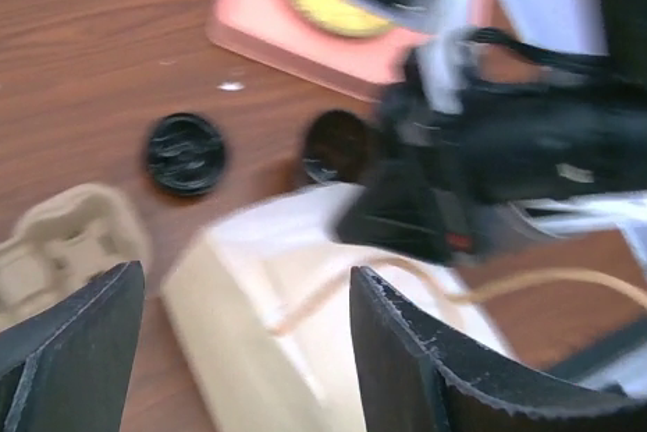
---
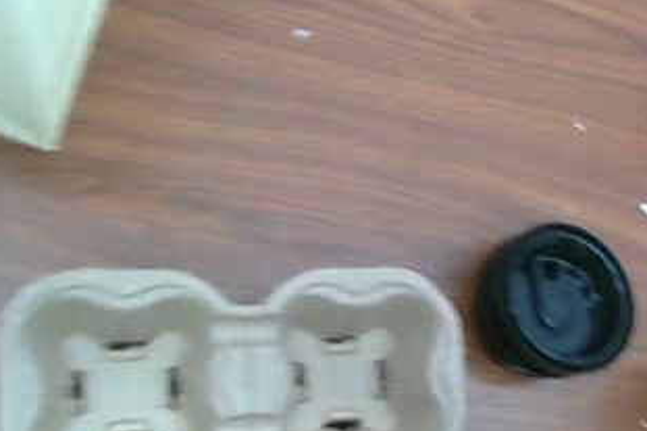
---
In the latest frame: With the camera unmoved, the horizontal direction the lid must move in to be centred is left.
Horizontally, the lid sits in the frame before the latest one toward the left.
